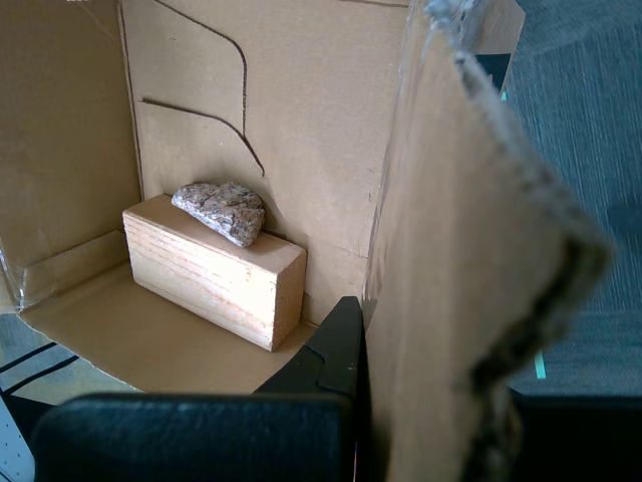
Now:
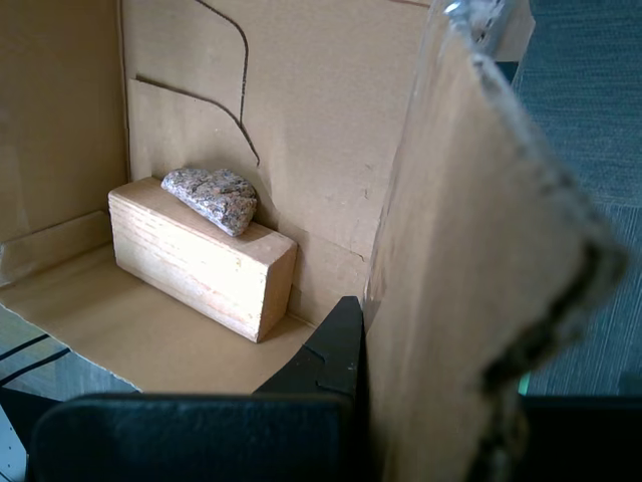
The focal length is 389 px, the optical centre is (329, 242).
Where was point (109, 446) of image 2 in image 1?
on the gripper
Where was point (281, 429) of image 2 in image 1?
on the gripper
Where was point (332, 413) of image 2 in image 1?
on the gripper
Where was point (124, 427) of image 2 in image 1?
on the gripper
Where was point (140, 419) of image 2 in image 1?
on the gripper
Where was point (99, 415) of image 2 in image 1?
on the gripper
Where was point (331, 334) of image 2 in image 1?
on the gripper
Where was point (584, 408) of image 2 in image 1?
on the gripper
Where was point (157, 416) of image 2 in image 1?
on the gripper
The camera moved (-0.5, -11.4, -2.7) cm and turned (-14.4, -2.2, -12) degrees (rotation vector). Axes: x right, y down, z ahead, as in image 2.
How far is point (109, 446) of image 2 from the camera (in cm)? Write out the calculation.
In image 1: it moves with the camera, so can't triangulate
Depth by eye ≈ 3.5 cm
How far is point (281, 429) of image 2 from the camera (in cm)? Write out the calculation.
In image 1: it moves with the camera, so can't triangulate
Depth by eye ≈ 3.4 cm
